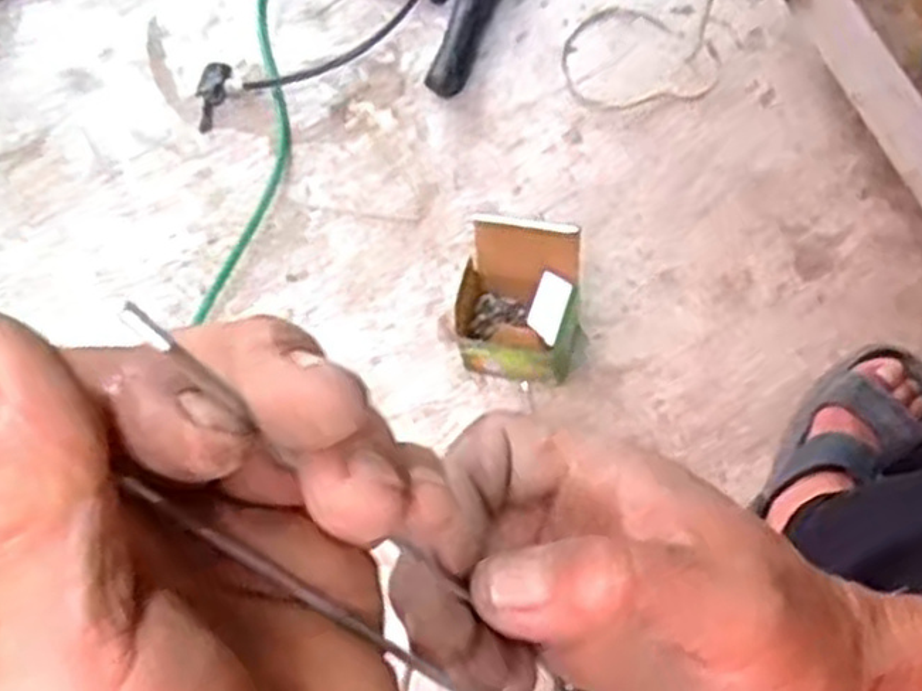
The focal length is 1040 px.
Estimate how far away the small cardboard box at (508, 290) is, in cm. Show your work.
Endpoints: (516, 219), (517, 382)
Physical span ≈ 12.9 cm
Span in the image = sqrt((517 - 516)^2 + (382 - 219)^2) = 163 px
Depth = focal length * physical span / span in the image = 1040 * 12.9 / 163 = 82.3 cm
